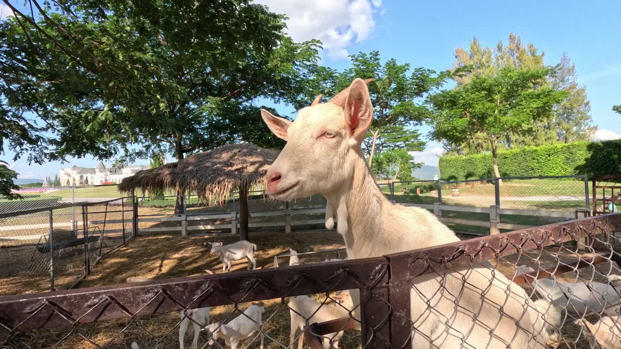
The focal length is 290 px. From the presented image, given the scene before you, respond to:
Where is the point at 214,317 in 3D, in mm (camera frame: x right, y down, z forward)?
(-1397, 2090, 4270)

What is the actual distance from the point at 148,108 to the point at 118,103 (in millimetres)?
483

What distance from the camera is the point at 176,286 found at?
0.69 m

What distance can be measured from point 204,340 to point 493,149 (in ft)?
68.3

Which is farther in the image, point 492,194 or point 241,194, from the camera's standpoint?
point 492,194

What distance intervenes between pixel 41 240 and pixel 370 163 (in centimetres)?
1787

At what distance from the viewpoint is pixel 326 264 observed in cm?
81

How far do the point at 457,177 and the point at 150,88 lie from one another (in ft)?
93.3

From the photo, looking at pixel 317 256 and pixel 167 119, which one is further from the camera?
pixel 317 256

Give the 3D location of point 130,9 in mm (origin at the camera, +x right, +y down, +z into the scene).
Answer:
(-2445, -2240, 3984)

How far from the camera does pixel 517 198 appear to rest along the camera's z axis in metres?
16.3

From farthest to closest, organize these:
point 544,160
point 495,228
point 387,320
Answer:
point 544,160 → point 495,228 → point 387,320

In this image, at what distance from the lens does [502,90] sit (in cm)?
1814

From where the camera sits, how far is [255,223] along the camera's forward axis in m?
11.1

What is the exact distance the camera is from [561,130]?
112ft

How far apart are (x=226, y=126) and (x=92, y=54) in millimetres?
8434

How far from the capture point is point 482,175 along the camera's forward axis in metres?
25.6

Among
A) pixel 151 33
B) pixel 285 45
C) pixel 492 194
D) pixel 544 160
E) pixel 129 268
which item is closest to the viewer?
pixel 151 33

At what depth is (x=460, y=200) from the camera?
716 inches

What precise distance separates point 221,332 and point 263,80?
39.5 feet

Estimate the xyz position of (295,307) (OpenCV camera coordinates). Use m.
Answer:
(-0.16, 1.43, 3.15)

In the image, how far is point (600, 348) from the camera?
2.24m
